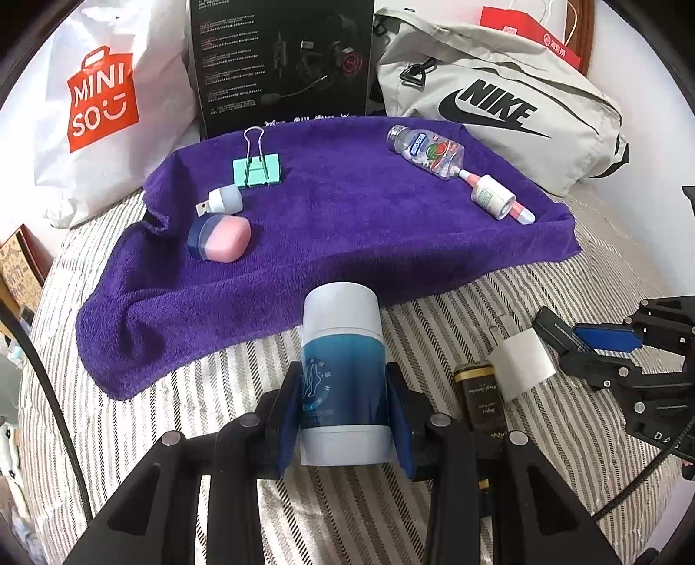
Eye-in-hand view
* **spatial distance the purple towel @ (348,226) to the teal binder clip @ (259,170):** 9.8 cm.
* **spatial distance the spot at (380,207) to the Nike bag @ (500,113):** 21.8 cm.
* **spatial distance the spot at (407,83) to the small USB plug @ (222,201):** 27.5 cm.
* **spatial distance the spot at (321,201) to the spot at (362,384):** 14.7 cm.
* **spatial distance the spot at (408,171) to the spot at (459,366):** 18.8 cm.
* **distance camera to the teal binder clip @ (259,170):** 19.7 cm.
* **lens-to-small USB plug @ (222,201) distance:** 16.4 cm.
* **lens-to-spot at (380,207) distance:** 18.9 cm.
